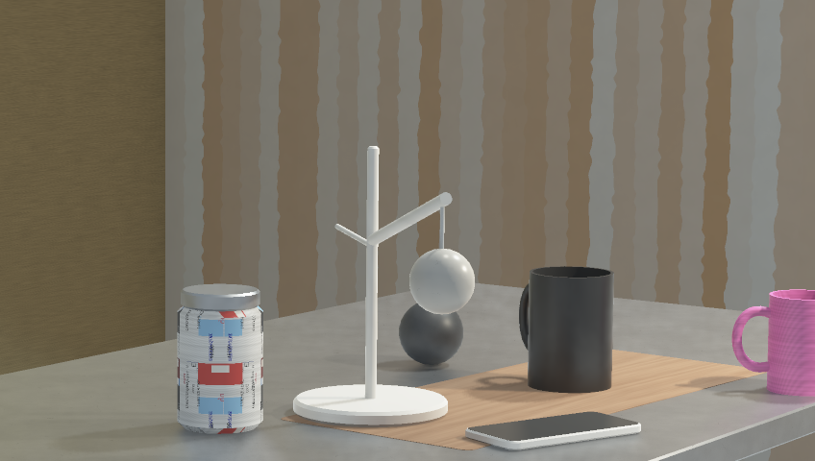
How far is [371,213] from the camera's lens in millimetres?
2392

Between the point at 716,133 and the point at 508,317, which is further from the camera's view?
the point at 716,133

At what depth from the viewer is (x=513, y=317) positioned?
3003mm

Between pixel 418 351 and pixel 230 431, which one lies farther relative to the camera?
pixel 418 351

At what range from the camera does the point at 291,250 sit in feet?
21.592

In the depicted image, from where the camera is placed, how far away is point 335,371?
2.639 m

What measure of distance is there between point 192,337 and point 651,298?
3.823 m

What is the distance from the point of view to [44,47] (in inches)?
248.86

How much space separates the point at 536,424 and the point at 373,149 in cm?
29.3

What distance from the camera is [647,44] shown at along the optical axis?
5.996m

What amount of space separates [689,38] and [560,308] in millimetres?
3489

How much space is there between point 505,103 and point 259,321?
3.924m

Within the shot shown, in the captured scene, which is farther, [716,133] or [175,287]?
[175,287]

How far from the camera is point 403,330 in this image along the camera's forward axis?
266.4cm

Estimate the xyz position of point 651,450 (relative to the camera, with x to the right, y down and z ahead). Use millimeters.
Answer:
(212, 192, 2266)

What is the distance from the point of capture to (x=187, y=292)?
91.14 inches

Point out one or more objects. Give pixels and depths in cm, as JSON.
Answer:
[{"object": "mug", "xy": [784, 342], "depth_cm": 253.4}, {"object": "ball", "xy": [442, 281], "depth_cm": 221.7}]

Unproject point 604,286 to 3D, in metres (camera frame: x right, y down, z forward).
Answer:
(0.191, 0.055, 2.530)
